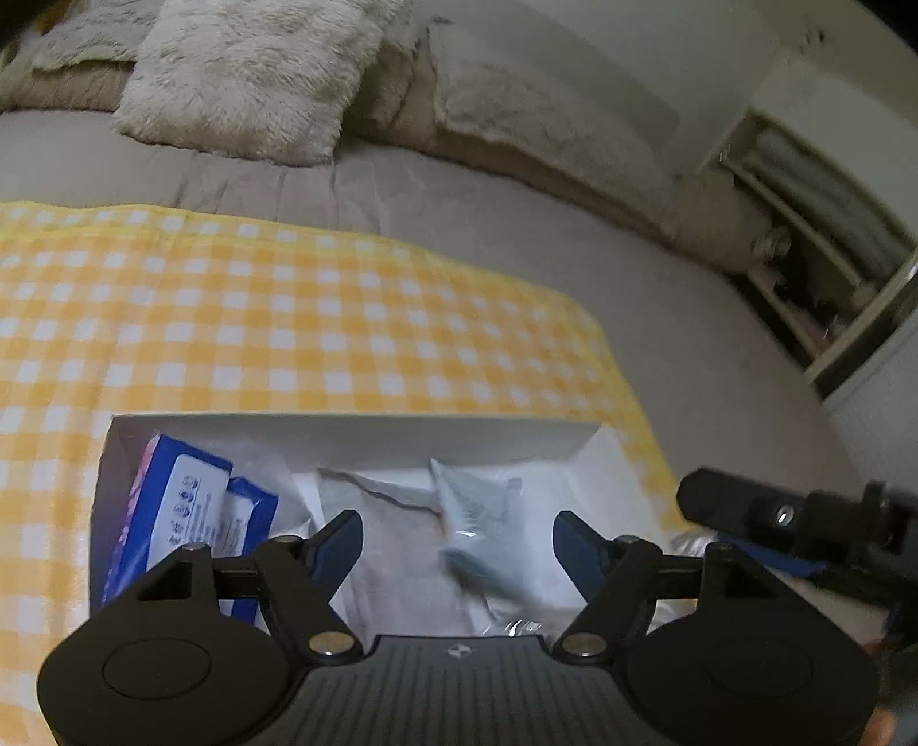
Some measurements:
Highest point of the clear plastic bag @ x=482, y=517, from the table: 2.7 centimeters.
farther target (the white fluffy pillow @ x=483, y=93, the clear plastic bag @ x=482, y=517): The white fluffy pillow.
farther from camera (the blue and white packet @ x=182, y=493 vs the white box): The white box.
